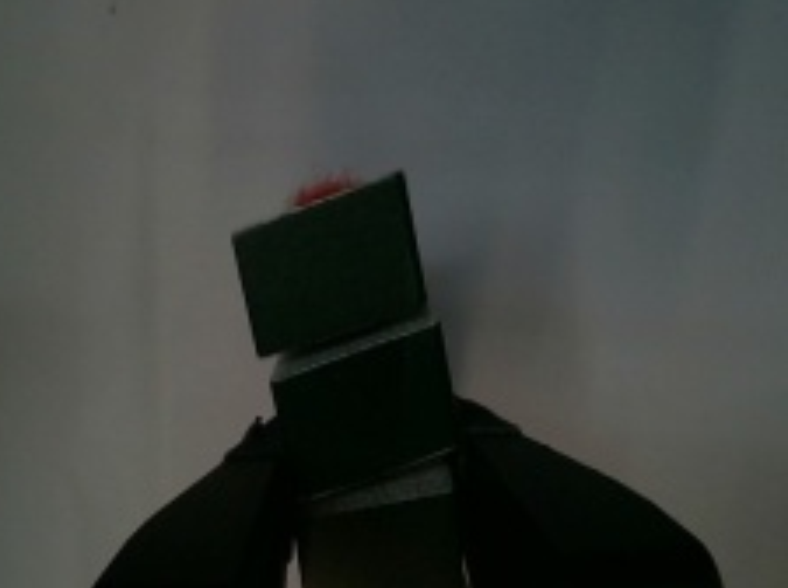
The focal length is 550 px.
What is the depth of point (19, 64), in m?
0.199
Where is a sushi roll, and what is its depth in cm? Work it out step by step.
Pixel: (341, 285)
Edge pixels: (244, 283), (414, 241)
Apparent span = sqrt((414 - 244)**2 + (283 - 241)**2) = 175 px
Real span ~ 3.1 cm
Distance from the camera = focal length * real span / apparent span = 550 * 3.1 / 175 = 9.7 cm
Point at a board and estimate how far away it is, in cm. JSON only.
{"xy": [99, 127], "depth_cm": 19.4}
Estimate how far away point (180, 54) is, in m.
0.183
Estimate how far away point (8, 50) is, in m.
0.199
